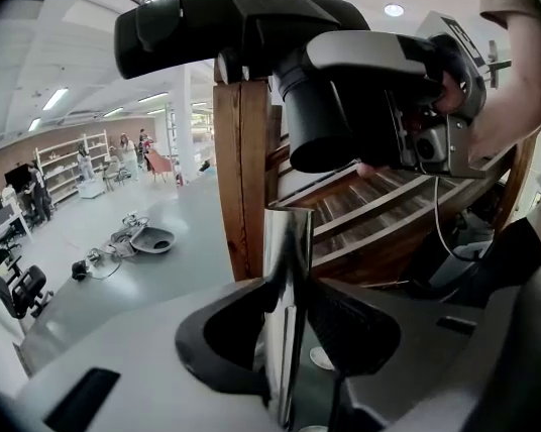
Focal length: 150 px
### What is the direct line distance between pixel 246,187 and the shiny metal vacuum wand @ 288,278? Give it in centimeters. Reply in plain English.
Just about 41.8 cm.

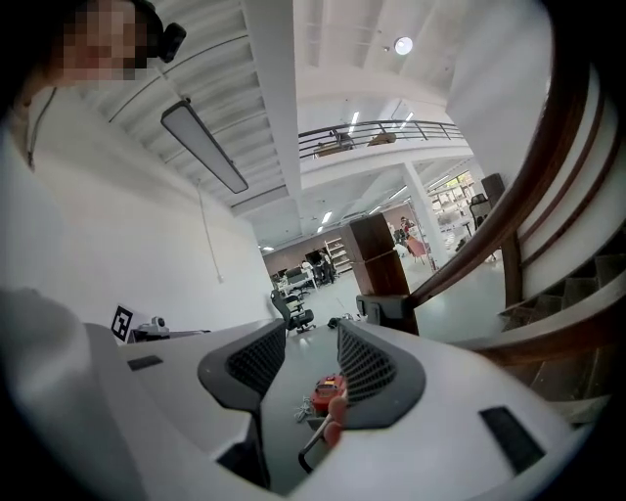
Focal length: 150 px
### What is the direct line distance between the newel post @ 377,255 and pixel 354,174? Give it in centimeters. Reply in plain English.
Just about 261.3 cm.

